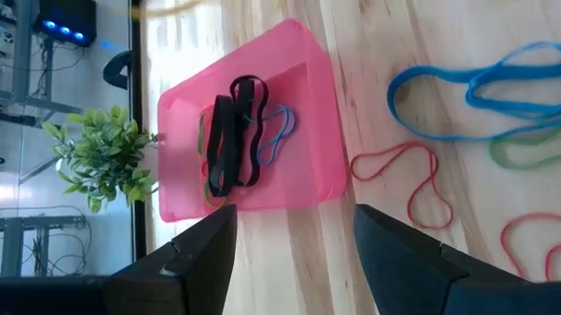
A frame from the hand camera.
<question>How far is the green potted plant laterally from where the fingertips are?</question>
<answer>left: 24.7cm</answer>
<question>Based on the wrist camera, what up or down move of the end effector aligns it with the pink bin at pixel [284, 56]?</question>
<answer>up: 5.9cm</answer>
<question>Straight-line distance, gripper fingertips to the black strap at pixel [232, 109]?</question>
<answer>approx. 30.6cm</answer>
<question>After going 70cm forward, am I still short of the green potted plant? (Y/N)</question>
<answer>N</answer>
